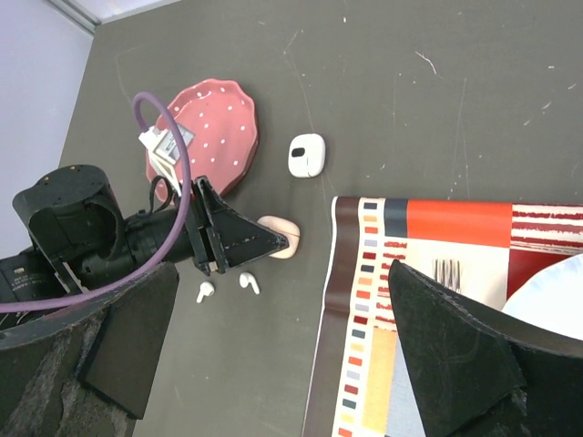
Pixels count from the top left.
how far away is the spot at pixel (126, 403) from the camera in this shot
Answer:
0.103 m
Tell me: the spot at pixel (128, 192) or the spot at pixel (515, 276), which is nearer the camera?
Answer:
The spot at pixel (515, 276)
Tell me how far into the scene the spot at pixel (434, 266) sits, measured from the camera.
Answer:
0.353 m
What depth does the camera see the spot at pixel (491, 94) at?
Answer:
0.370 m
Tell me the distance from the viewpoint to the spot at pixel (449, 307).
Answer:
0.096 m
